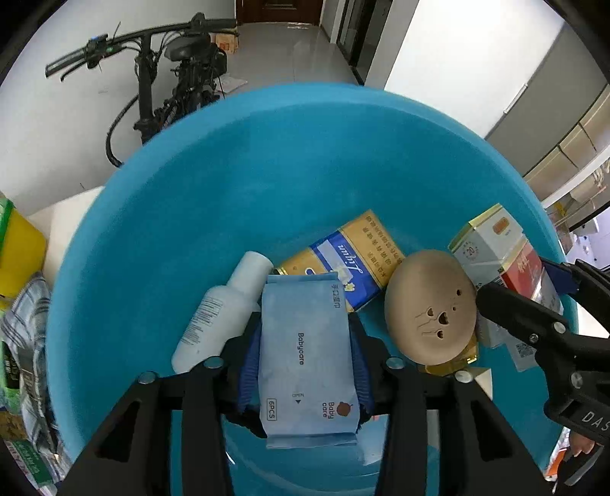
A string stretched from the blue-gold liqun pack at pixel x=351, y=267 to the white bottle at pixel x=221, y=312 would measure 8.6 cm.
Looking through the camera, the big blue plastic basin at pixel x=266, y=183 is about 12.7 cm away.
Depth comparison of the babycare wipes pack at pixel x=305, y=362 and the blue-gold liqun pack at pixel x=351, y=267: the farther is the blue-gold liqun pack.
Along the camera's viewing axis, the white bottle at pixel x=221, y=312 is 11.9 cm out.
Depth comparison of the spot at x=108, y=201 and the spot at x=411, y=290: the farther is the spot at x=411, y=290.
Of the two, the spot at x=278, y=205 and the spot at x=456, y=240, the one nearest the camera is the spot at x=456, y=240.
Between the spot at x=481, y=353 and the spot at x=260, y=187, the more distant from the lens is the spot at x=481, y=353.
